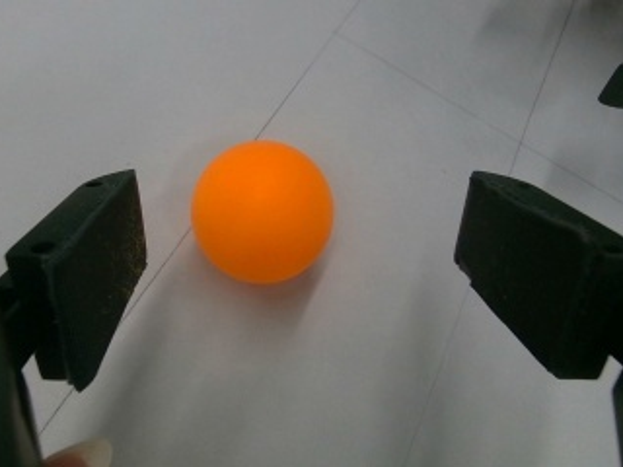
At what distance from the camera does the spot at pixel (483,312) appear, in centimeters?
15.2 cm

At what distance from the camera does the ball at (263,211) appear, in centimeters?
10.3 cm

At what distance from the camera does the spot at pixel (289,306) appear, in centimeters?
13.3 cm

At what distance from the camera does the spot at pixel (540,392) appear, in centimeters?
14.7 cm

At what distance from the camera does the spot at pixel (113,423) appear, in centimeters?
10.8 cm

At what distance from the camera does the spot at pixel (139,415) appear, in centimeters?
11.1 cm

